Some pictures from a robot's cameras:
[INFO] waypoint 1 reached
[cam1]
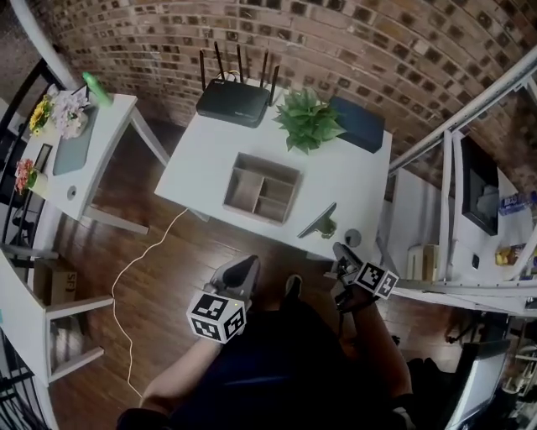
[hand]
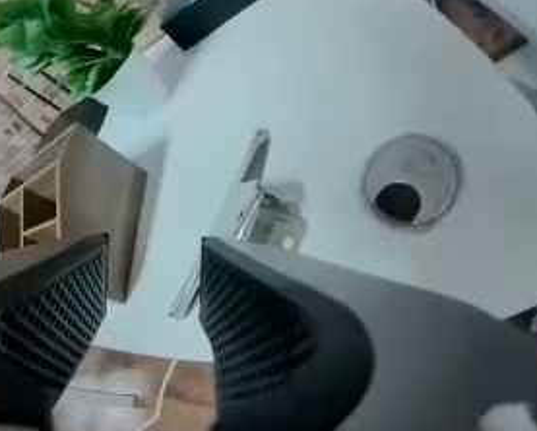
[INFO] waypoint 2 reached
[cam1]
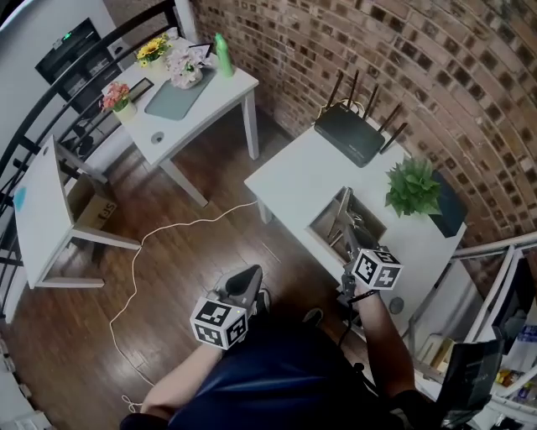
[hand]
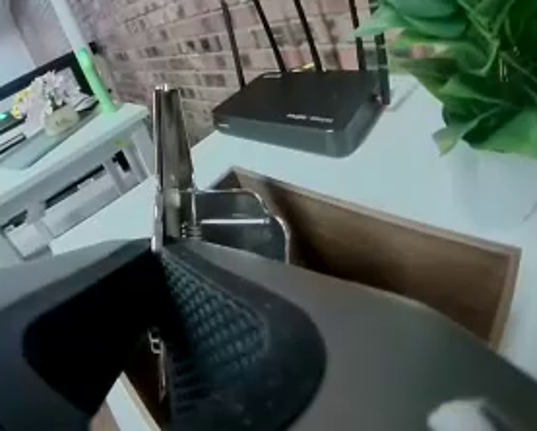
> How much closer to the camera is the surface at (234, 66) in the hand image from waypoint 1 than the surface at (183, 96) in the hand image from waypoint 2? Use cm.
66.2 cm.
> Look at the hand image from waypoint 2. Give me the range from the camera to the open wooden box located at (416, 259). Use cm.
Approx. 17.4 cm.
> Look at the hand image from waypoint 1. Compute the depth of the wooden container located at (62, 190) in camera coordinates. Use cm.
Approx. 23.3 cm.
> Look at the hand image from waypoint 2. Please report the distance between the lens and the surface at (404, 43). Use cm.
Approx. 17.6 cm.
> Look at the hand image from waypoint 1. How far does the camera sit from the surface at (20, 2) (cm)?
Approx. 19.1 cm.
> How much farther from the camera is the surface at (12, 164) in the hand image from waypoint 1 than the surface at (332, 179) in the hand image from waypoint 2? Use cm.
56.0 cm.
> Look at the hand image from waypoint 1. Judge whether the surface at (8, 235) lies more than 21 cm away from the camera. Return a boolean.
True
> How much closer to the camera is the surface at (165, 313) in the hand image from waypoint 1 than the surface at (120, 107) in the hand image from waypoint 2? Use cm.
52.2 cm.
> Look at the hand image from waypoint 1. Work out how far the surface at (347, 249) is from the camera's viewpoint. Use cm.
Approx. 20.0 cm.
